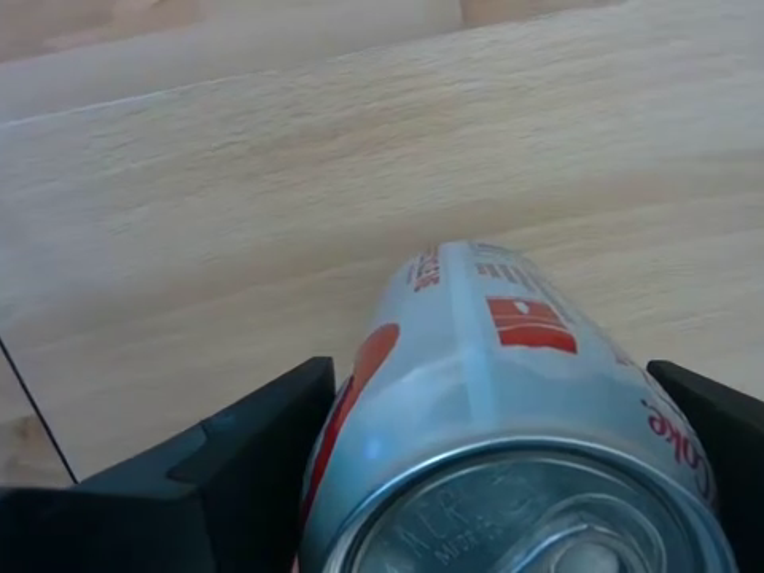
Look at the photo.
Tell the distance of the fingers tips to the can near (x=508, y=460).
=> 46 millimeters
